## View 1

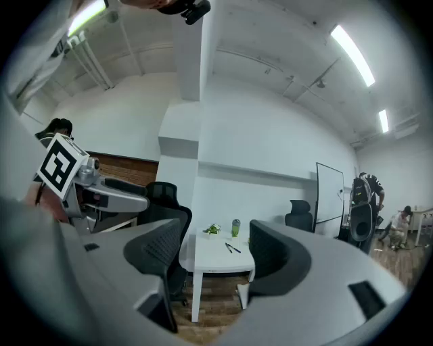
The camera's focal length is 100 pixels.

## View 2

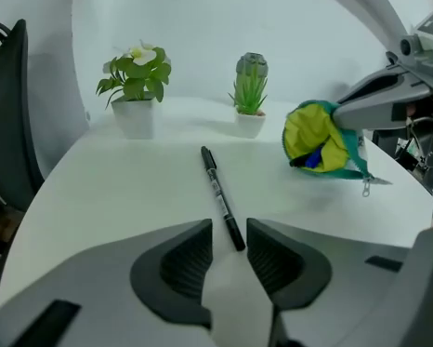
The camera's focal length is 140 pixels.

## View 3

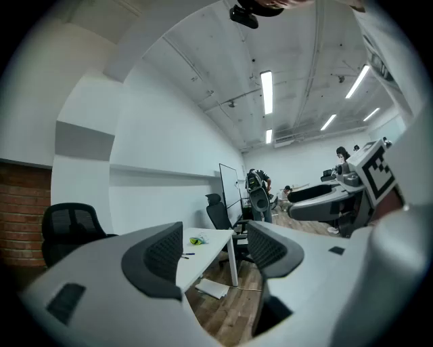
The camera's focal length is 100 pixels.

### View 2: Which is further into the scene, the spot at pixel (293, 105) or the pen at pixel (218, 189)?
spot at pixel (293, 105)

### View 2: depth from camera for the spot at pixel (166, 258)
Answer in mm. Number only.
64

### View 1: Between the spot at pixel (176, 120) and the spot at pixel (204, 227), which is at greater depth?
spot at pixel (204, 227)

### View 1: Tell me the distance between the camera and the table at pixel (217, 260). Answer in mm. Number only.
498

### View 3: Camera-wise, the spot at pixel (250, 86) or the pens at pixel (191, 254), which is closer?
pens at pixel (191, 254)

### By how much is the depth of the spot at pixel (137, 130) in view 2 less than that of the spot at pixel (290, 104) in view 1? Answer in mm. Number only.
1300

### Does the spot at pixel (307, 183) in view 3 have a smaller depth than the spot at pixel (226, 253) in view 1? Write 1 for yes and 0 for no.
0

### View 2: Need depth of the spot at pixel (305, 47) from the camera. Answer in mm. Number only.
389

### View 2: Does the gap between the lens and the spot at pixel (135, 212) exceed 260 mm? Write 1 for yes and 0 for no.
0

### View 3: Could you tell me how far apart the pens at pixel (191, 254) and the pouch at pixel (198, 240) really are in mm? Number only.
150

